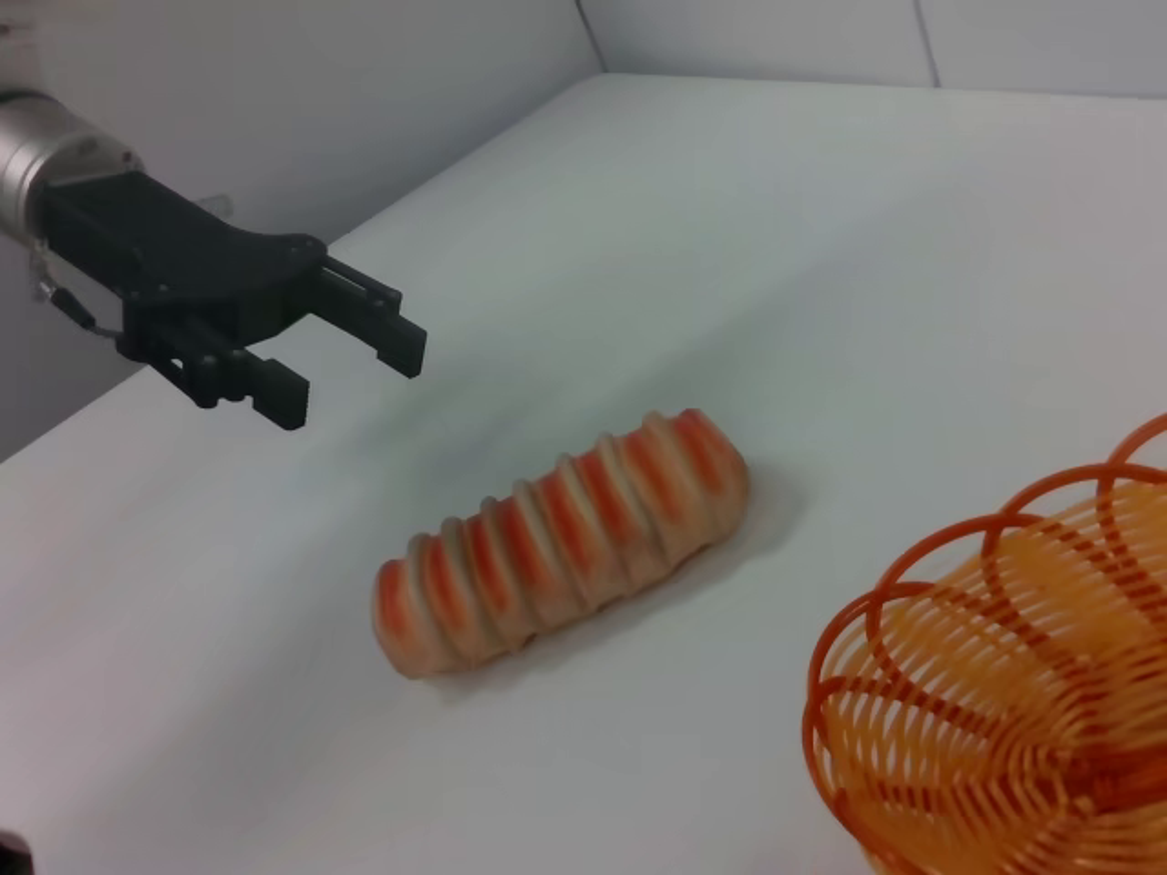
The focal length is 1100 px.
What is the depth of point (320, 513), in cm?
54.1
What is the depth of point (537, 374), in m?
0.559
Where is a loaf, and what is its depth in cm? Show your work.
Position in the image: (580, 538)
Opposite edges: (380, 639), (738, 453)
Size in the image = sqrt((738 - 380)**2 + (639 - 453)**2) = 403 px
Real size ~ 14.0 cm
Distance from the camera = focal length * real size / size in the image = 1100 * 14.0 / 403 = 38.2 cm
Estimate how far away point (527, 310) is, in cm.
62.6
